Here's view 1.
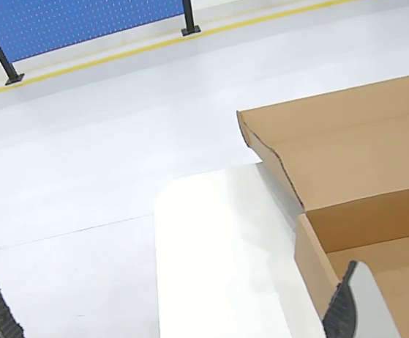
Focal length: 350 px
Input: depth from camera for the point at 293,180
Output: About 0.39 m.
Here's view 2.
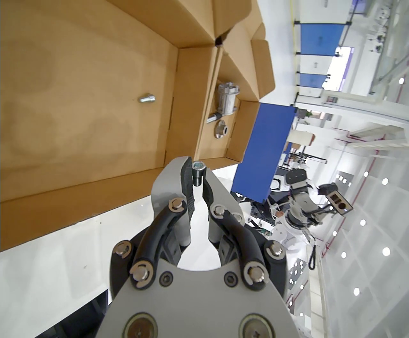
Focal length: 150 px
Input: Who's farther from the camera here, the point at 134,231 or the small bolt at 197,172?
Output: The point at 134,231.
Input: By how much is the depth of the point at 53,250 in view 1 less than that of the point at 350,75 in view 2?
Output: 3.21 m.
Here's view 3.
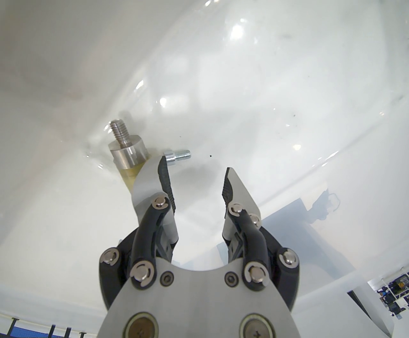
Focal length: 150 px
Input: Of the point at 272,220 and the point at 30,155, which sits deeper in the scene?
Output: The point at 272,220.
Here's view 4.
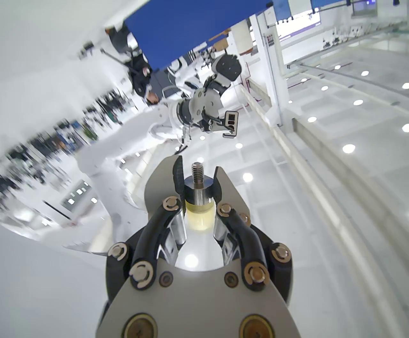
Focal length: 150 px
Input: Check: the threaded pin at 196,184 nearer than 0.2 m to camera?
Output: Yep.
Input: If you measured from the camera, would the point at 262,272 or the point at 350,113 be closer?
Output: The point at 262,272.
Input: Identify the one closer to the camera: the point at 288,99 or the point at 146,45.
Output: The point at 146,45.
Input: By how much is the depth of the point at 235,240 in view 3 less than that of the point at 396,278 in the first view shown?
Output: 0.25 m.
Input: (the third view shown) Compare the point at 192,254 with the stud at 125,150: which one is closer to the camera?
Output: The stud at 125,150.
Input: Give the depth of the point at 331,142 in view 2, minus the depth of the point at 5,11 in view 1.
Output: 3.41 m.
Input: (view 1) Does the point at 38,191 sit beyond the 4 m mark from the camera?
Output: Nope.
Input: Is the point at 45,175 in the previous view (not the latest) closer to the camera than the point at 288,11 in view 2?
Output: Yep.
